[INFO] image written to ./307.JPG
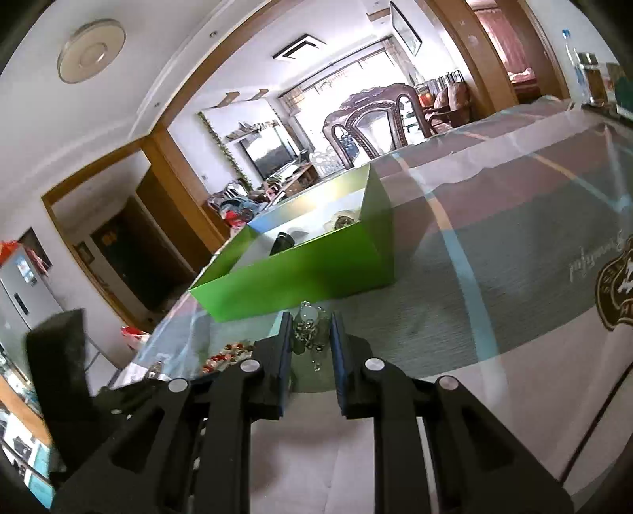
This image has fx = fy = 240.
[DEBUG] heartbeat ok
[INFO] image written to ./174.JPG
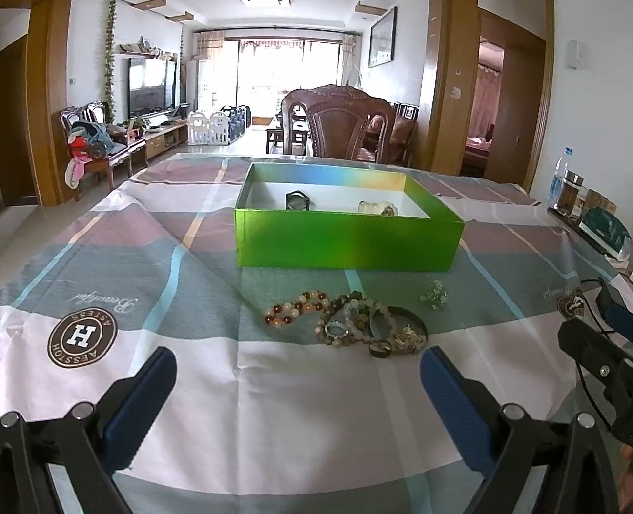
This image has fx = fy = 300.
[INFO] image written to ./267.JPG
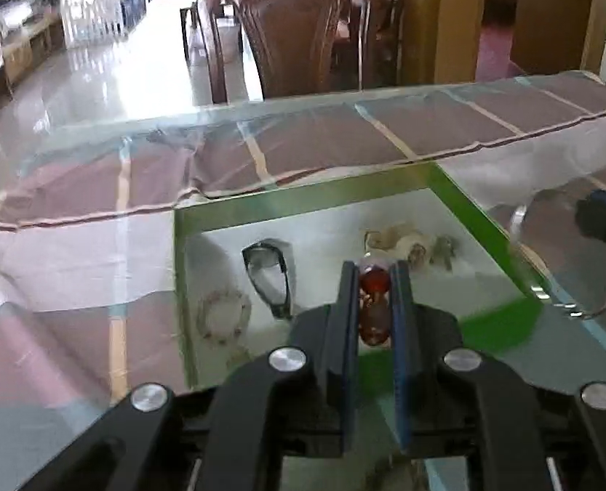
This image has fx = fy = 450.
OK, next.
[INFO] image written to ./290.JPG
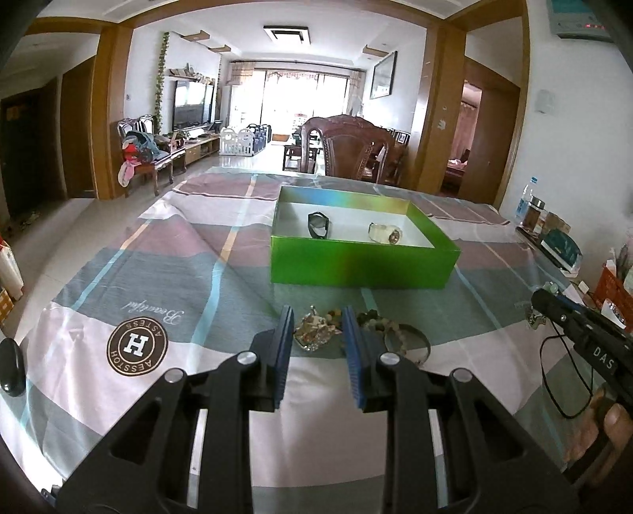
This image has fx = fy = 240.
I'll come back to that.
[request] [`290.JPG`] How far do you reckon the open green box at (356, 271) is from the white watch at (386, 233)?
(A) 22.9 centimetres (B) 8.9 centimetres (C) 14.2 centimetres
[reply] C
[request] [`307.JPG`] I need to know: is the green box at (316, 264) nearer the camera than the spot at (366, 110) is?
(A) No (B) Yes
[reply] B
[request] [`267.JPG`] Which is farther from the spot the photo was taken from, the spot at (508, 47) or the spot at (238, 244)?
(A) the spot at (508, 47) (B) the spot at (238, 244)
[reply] A
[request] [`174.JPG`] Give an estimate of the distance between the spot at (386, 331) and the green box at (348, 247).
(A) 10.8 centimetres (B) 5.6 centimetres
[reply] A
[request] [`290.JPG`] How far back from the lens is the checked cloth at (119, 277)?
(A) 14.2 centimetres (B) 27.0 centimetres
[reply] B
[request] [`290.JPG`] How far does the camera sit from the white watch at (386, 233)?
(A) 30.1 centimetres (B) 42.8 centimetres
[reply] B
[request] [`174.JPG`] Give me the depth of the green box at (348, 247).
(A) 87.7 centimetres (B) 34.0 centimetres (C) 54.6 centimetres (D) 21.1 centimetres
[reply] B
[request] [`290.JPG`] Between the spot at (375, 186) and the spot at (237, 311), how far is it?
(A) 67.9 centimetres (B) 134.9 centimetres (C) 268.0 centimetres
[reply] A
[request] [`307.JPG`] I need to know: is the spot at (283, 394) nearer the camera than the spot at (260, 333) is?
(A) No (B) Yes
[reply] B
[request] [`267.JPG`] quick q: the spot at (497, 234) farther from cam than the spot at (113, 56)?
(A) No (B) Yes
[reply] A
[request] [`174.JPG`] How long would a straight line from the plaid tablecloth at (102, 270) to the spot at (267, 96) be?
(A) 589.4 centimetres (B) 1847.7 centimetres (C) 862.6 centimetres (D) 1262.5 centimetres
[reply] A
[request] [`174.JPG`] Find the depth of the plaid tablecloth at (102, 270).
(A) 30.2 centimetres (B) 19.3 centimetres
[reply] A
